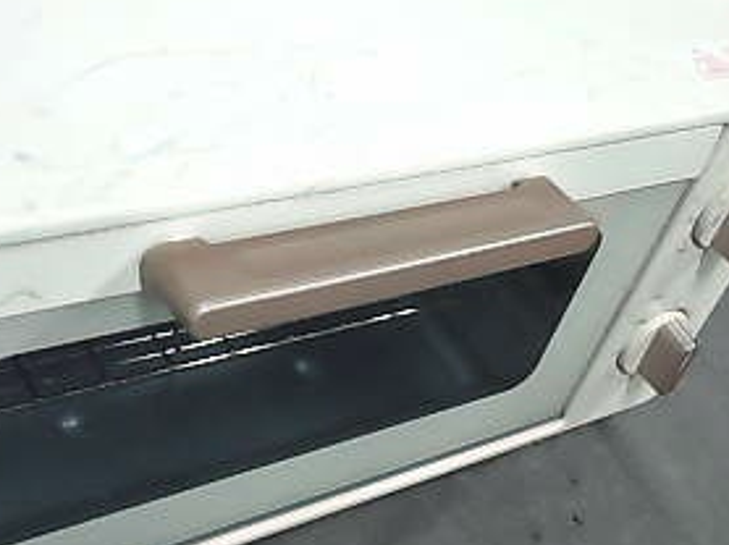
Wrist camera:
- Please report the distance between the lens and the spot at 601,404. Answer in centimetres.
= 52.1
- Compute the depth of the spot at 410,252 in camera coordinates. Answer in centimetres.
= 31.8
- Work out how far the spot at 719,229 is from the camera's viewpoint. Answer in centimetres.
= 44.1
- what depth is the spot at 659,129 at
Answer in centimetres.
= 38.2
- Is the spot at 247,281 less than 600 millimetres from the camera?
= yes
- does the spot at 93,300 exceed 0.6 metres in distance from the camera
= no
